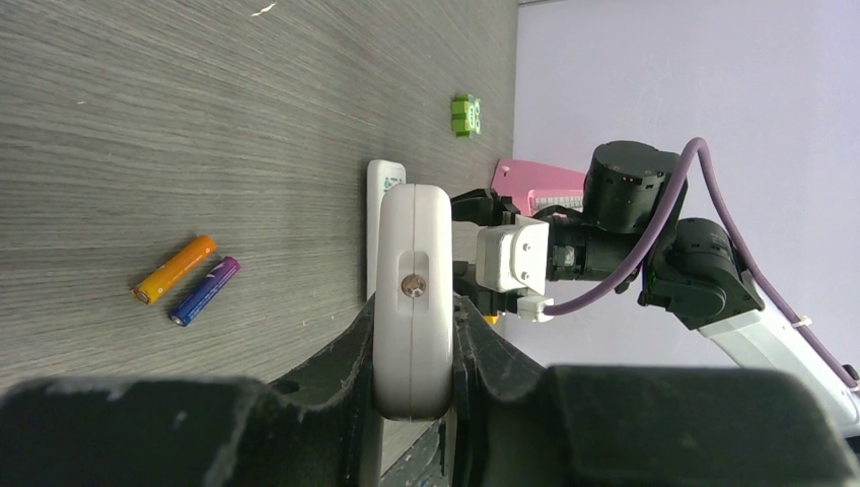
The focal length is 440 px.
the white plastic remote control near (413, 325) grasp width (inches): 0.7
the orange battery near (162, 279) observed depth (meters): 0.202
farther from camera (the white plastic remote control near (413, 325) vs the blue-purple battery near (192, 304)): blue-purple battery
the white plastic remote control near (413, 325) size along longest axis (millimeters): 54
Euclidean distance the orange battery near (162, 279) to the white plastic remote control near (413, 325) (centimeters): 16.0
